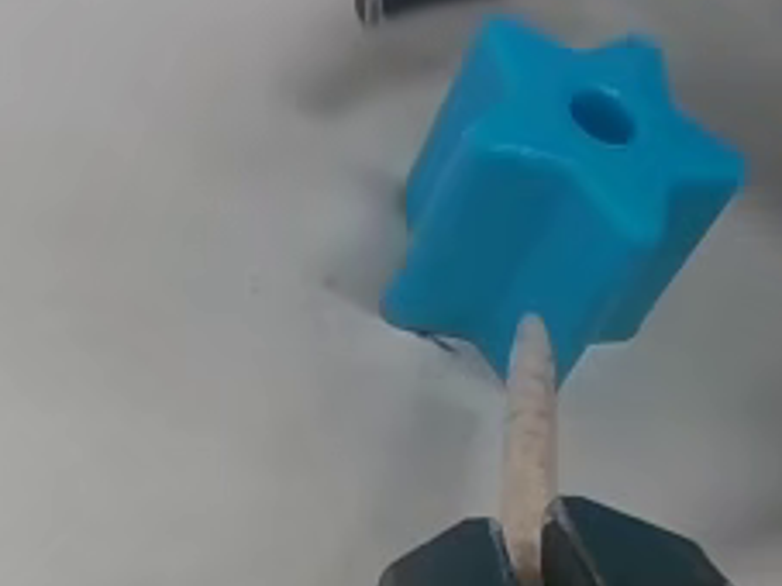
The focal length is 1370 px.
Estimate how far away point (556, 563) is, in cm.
8.8
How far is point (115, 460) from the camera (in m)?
0.14
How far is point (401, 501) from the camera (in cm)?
14.4
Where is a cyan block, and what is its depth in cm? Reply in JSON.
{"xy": [563, 191], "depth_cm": 14.1}
